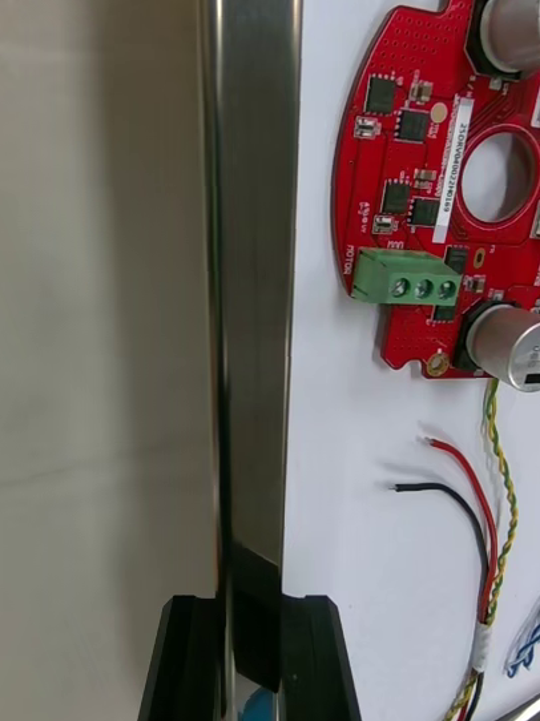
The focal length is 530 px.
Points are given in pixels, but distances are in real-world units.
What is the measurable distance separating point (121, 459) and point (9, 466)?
0.102 feet

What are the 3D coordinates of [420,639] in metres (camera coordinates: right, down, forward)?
(0.073, 0.135, 0.256)

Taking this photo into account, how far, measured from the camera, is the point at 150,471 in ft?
0.533

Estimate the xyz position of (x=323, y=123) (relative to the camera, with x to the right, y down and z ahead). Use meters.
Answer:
(0.015, -0.067, 0.148)

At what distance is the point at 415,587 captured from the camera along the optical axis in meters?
0.240

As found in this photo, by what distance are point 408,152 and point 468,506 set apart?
15.3 cm

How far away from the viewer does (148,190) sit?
0.131 m

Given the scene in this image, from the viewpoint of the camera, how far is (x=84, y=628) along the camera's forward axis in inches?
6.93

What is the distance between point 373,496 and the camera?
209 mm

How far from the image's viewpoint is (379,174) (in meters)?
0.157

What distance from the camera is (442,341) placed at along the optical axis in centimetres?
18.6

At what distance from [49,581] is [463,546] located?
17.6 cm

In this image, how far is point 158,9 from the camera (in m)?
0.117

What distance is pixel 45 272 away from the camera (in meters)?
0.130

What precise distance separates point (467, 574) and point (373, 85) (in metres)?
0.215

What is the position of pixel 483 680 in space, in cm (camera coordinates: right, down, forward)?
(11.7, 17.6, 29.1)

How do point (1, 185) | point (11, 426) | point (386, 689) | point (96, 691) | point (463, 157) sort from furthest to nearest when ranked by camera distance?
point (386, 689) > point (96, 691) > point (463, 157) > point (11, 426) > point (1, 185)

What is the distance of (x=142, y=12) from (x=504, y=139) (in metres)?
0.118

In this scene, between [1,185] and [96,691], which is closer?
[1,185]

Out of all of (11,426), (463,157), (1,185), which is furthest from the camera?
(463,157)

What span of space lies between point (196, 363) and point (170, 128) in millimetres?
64

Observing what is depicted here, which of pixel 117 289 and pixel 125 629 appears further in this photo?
pixel 125 629

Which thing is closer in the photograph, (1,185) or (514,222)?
(1,185)
